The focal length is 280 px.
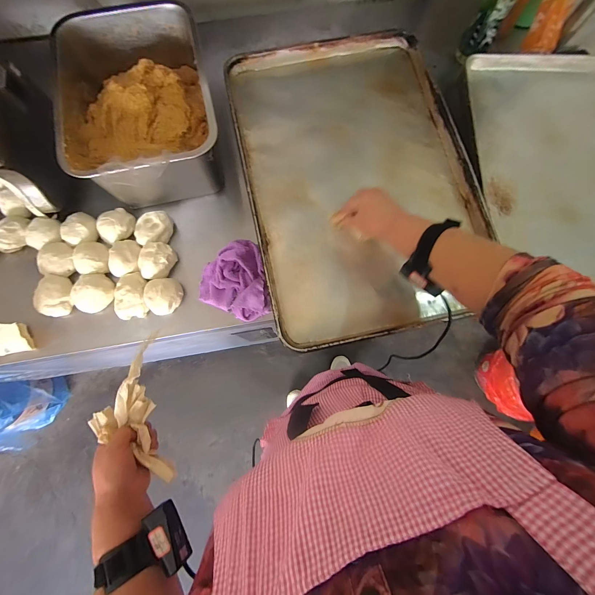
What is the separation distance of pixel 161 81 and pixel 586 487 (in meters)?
0.782

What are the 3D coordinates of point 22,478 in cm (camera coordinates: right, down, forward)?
(-120.6, 79.4, 123.1)

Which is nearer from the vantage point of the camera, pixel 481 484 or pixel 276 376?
pixel 481 484

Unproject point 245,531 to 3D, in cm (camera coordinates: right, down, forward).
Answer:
(-4.3, 19.5, 23.4)

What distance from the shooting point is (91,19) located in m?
0.532

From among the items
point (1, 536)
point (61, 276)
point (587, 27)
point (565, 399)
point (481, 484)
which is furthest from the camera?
point (1, 536)

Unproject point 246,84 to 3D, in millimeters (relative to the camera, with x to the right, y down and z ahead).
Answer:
(-106, -443, 583)

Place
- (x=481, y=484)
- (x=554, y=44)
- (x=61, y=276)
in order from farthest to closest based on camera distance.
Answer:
(x=554, y=44), (x=61, y=276), (x=481, y=484)

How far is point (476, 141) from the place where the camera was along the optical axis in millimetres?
594

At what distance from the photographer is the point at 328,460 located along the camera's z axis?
0.251 metres

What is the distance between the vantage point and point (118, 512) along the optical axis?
1.139 feet

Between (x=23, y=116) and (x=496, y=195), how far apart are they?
0.952m

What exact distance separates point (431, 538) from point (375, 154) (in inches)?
22.14

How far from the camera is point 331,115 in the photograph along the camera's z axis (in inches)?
21.67

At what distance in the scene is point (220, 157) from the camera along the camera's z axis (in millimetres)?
673

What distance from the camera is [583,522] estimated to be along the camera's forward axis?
0.144m

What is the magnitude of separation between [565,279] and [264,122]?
55.0cm

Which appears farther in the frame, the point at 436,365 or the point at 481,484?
the point at 436,365

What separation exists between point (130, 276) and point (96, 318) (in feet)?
0.385

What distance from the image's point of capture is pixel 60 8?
69.2 cm

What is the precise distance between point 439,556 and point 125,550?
0.357m

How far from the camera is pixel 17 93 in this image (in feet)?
1.682

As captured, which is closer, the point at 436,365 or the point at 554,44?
the point at 554,44
